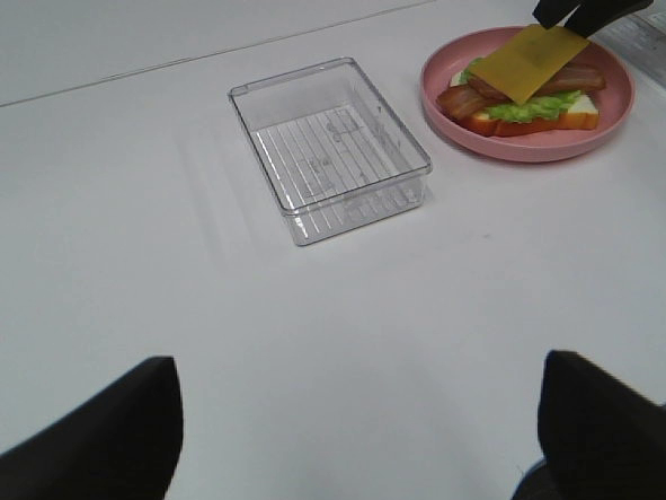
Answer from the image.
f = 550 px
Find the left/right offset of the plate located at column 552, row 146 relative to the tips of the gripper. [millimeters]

180 mm to the right

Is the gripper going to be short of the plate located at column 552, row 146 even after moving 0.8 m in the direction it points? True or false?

False

